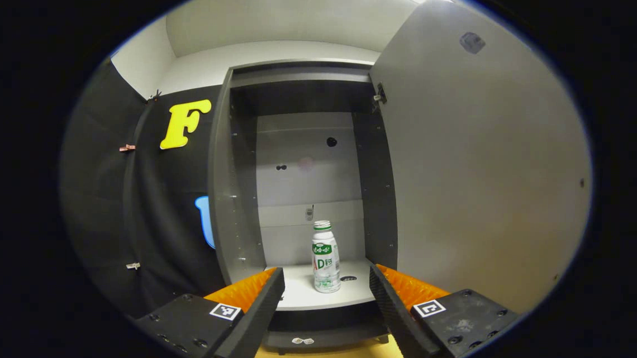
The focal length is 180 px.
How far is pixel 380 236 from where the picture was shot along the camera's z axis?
0.43 m

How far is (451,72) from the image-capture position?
0.14m

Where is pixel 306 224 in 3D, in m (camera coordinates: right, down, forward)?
(-0.038, 0.162, 0.546)

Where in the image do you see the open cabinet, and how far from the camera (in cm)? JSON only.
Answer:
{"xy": [229, 193], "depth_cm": 33.9}

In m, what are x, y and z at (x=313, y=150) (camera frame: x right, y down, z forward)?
(-0.018, -0.109, 0.593)

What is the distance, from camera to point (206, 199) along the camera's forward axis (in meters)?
0.65

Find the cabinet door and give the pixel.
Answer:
[480,170]

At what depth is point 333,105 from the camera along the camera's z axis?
1.783 feet

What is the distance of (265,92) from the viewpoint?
1.292ft

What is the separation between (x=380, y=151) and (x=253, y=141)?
392 millimetres

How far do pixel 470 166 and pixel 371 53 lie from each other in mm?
1466

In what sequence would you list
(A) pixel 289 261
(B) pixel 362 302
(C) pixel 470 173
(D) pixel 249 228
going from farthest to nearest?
(A) pixel 289 261 > (D) pixel 249 228 > (B) pixel 362 302 > (C) pixel 470 173

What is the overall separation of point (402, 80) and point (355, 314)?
706mm

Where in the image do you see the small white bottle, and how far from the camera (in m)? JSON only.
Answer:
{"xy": [325, 255], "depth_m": 0.343}

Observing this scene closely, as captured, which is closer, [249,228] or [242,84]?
[242,84]

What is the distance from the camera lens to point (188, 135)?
67.6 centimetres

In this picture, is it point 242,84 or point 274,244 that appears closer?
point 242,84

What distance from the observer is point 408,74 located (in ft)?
0.74

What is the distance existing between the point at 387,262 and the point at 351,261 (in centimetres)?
18.1

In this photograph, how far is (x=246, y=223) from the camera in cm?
41.6
